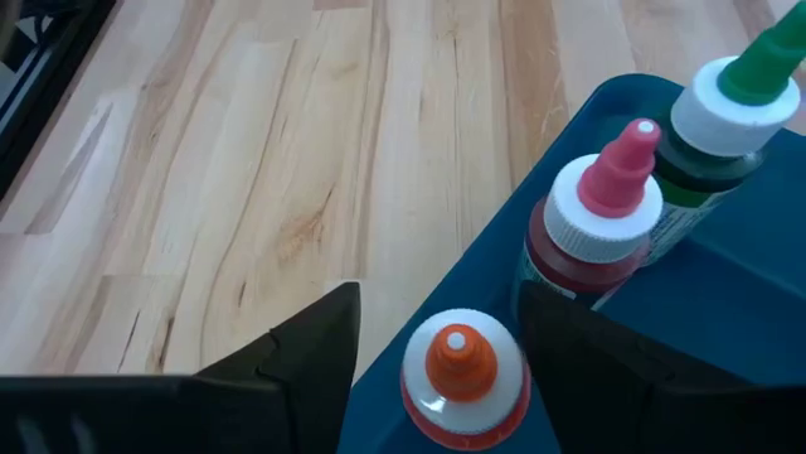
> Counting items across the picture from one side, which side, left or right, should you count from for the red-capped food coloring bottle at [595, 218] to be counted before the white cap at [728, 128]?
left
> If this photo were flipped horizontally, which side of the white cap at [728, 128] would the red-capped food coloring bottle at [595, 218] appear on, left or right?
right
